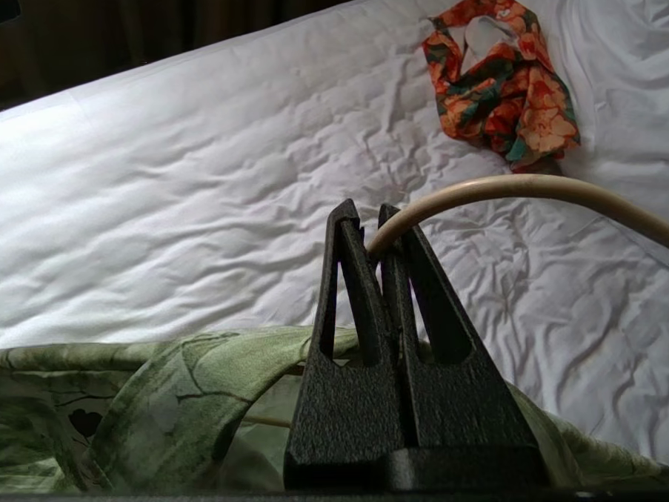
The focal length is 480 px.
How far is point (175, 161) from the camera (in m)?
0.727
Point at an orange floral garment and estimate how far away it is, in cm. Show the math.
Location: (505, 107)
Edges: (436, 101), (554, 72)
Apparent size = √((554 - 436)² + (101 - 72)²) = 122 px
Actual size ≈ 21.9 cm
Distance = focal length × actual size / apparent size = 480 × 21.9 / 122 = 86.2 cm
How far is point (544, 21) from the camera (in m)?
0.946
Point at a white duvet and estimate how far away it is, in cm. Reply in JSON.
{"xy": [107, 217], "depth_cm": 65.6}
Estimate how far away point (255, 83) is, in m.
0.848
